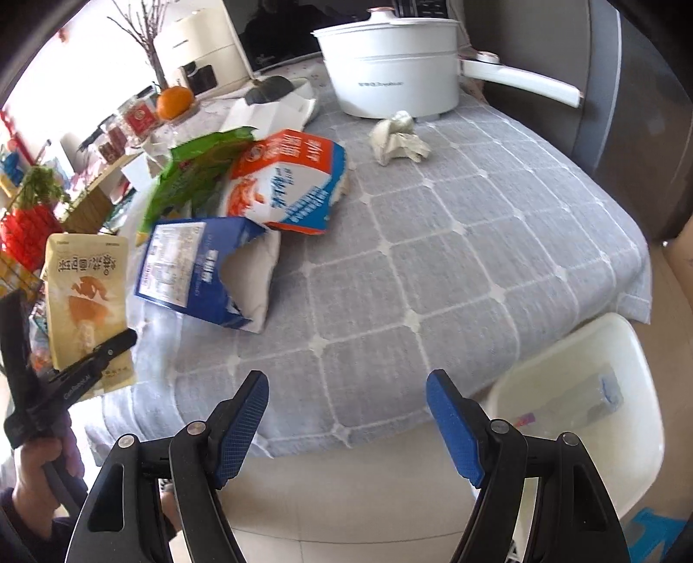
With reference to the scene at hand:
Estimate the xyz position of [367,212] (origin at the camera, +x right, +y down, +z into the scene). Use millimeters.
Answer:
(19, -92, 255)

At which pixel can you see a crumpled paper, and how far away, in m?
[399,136], 0.265 m

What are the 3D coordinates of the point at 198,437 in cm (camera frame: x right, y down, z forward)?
(-4.6, 4.1, 6.5)

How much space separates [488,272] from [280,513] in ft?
1.744

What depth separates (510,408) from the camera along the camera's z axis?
218 millimetres

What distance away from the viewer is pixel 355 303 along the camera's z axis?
0.207 metres

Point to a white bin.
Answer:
(607, 416)

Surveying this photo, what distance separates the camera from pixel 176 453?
0.186 feet

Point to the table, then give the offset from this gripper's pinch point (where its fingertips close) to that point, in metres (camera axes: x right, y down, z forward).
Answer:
(455,260), offset (0.088, -0.073, 0.077)

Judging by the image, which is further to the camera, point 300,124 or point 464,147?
point 300,124

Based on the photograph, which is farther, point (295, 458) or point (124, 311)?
point (295, 458)

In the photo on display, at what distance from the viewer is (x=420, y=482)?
37.6cm

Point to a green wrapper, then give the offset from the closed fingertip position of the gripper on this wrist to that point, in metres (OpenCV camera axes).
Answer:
(195, 173), offset (-0.174, -0.185, 0.111)

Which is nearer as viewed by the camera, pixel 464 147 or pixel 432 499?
pixel 464 147

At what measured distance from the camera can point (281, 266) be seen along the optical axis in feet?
0.793

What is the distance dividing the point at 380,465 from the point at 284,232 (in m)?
0.404

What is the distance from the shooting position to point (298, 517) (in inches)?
14.95

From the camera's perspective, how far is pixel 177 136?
379 mm

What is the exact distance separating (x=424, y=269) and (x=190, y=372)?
0.218 metres

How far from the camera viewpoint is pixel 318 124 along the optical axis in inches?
15.54

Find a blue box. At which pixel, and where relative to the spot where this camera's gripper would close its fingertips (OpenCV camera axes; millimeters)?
(204, 273), offset (-122, -63, 70)

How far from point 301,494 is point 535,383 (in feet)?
1.420
